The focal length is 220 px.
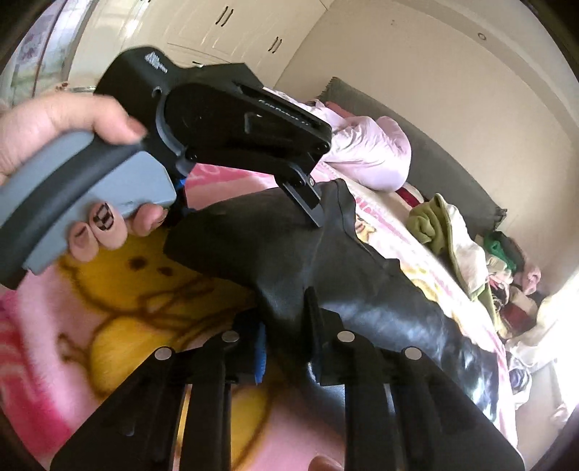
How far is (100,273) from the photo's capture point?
106 millimetres

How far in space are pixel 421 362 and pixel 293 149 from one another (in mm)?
111

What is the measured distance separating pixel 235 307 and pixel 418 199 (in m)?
1.771

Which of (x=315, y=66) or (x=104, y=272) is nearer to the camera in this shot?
(x=104, y=272)

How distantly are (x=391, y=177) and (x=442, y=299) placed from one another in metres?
0.705

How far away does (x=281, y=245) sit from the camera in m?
0.132

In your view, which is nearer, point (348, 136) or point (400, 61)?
point (348, 136)

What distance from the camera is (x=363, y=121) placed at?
89.5 centimetres

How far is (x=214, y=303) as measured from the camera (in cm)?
15.6

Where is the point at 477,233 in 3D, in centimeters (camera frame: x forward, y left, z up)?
(144.7, -169.0, 3.5)

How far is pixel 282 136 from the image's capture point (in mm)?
98

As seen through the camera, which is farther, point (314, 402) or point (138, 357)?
point (314, 402)

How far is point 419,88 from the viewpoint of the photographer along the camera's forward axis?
1556 millimetres

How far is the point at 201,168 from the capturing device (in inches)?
11.46

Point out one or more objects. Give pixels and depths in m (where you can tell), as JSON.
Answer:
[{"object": "black garment", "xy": [362, 283]}, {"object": "grey headboard", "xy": [434, 155], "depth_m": 1.587}, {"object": "bunched pink duvet", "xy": [366, 152], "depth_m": 0.810}]

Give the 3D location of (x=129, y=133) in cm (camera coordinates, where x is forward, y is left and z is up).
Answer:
(7.6, 7.5, 4.9)

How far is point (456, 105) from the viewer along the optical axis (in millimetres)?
1403

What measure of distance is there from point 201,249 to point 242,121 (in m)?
0.075
